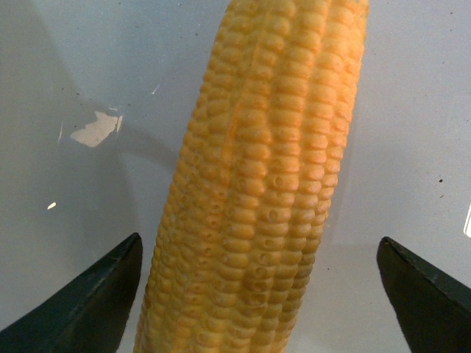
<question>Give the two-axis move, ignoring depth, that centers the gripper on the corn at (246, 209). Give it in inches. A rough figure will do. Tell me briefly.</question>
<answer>0 inches left and 1 inch up, roughly.</answer>
